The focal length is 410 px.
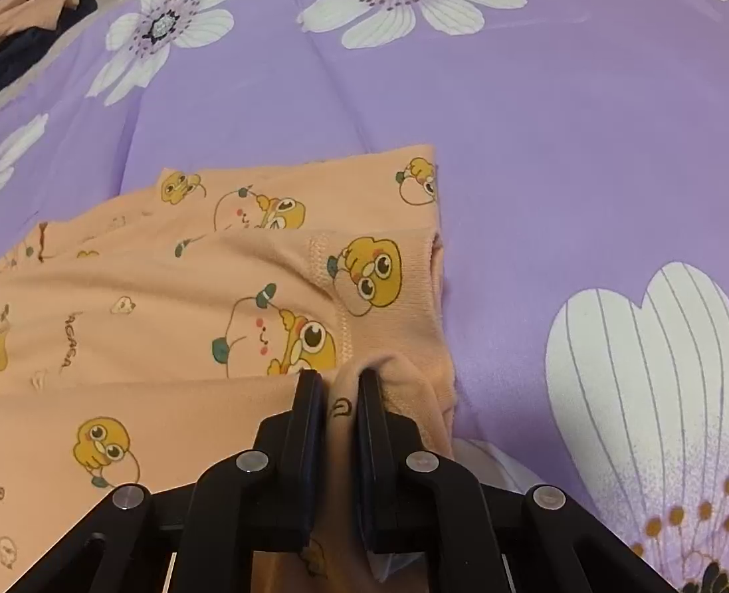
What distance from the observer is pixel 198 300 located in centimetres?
14.5

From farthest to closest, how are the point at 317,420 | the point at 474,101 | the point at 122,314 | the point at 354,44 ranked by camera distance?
the point at 354,44
the point at 474,101
the point at 122,314
the point at 317,420

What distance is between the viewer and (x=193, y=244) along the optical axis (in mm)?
155

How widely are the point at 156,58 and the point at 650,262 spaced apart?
0.48 m

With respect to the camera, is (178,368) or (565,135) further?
(565,135)

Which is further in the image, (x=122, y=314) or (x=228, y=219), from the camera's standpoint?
(x=228, y=219)

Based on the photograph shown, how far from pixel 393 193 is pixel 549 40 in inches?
8.77

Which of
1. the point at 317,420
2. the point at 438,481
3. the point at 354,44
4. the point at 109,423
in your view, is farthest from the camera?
the point at 354,44

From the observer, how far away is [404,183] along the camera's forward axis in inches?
6.56

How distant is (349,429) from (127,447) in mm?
77

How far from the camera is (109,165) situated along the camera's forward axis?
25.2 cm

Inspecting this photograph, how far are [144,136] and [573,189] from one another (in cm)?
29.0

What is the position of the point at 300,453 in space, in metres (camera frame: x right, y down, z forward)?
(-0.013, 0.033, 0.081)

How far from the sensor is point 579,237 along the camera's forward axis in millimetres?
148

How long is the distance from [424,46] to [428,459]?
288 millimetres

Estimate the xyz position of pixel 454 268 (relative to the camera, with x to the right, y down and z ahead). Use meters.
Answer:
(0.034, -0.010, 0.150)

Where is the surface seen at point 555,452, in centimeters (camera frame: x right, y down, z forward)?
(5.7, 4.6, 10.6)

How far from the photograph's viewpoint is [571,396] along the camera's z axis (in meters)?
0.11

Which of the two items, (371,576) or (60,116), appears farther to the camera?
(60,116)

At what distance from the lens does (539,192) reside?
0.538 feet

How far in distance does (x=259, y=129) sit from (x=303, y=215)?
0.339 ft

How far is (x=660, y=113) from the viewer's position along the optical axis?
0.609ft

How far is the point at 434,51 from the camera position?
258 millimetres
